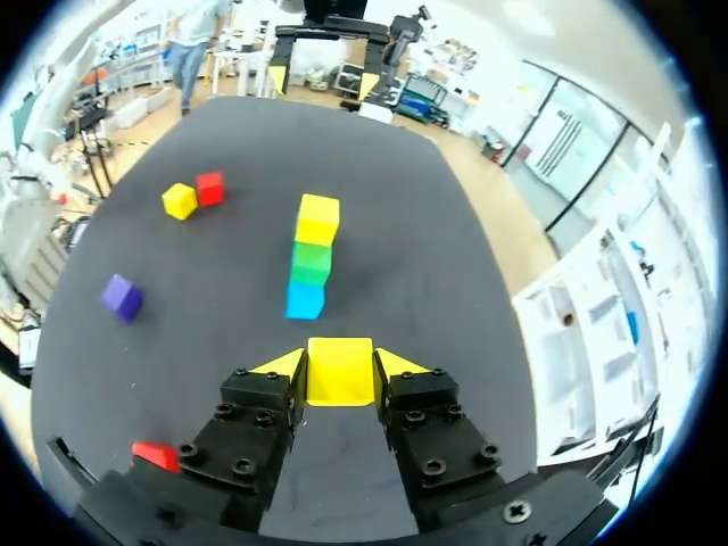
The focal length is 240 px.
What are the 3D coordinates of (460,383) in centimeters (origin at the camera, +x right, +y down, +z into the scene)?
(12.8, 13.6, 23.0)

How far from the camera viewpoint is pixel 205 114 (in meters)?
0.407

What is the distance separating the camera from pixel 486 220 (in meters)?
2.050

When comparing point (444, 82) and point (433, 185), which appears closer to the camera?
point (433, 185)

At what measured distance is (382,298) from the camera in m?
0.267

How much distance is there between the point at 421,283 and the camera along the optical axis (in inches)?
11.71

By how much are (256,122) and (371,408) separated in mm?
544

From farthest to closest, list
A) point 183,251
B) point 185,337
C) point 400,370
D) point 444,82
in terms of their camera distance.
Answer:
point 444,82
point 183,251
point 185,337
point 400,370

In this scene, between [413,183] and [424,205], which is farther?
[413,183]

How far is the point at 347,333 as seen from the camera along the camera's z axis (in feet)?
0.757

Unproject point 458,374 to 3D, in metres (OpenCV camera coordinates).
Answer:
(0.127, 0.127, 0.236)

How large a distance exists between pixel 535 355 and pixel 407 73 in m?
3.804

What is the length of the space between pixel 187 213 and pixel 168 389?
205 mm

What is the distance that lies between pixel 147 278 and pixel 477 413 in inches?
15.67

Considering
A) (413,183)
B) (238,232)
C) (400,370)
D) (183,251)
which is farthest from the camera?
(413,183)

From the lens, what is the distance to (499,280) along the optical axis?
35.6cm

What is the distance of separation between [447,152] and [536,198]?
1.750 m

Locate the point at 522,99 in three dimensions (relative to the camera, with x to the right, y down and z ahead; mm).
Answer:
(3257, -3099, 2774)

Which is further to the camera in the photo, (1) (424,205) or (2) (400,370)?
(1) (424,205)

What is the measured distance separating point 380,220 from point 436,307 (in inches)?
5.78

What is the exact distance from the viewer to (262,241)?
0.262m

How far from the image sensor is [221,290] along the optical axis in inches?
8.45

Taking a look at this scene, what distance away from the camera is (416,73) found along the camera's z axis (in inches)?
119.89
